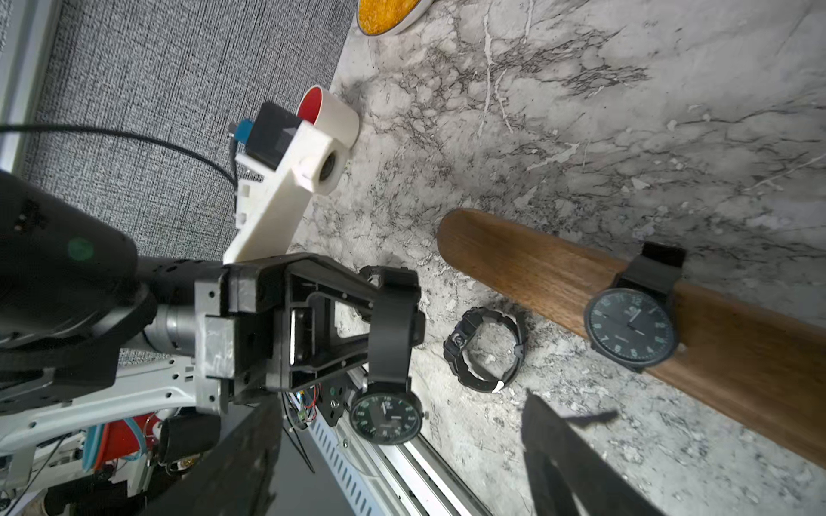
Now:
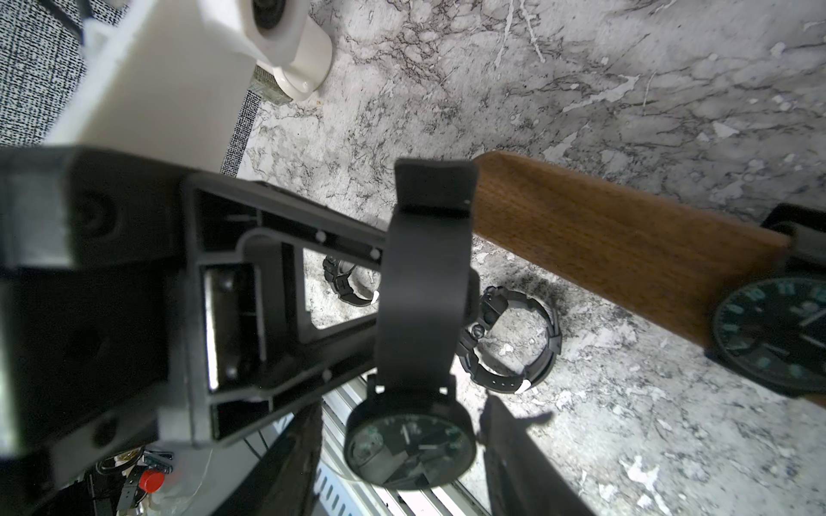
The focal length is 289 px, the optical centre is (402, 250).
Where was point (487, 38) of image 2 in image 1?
[471, 115]
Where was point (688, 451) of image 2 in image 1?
[627, 438]
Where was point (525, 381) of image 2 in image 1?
[500, 382]
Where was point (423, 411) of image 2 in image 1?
moved
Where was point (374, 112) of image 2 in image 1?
[390, 170]
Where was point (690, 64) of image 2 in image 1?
[613, 135]
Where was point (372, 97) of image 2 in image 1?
[389, 159]
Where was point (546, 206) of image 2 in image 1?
[492, 246]
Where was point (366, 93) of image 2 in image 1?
[384, 156]
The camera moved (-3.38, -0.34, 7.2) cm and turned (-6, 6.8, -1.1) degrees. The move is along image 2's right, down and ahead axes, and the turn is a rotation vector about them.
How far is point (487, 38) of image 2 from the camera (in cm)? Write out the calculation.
In image 1: (471, 115)
Lens distortion: small, but non-square pixels can throw off triangulation
Estimated depth ~ 27.9 cm
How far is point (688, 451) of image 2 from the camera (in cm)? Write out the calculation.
In image 1: (627, 438)
Lens distortion: small, but non-square pixels can throw off triangulation
Estimated depth ~ 17.3 cm
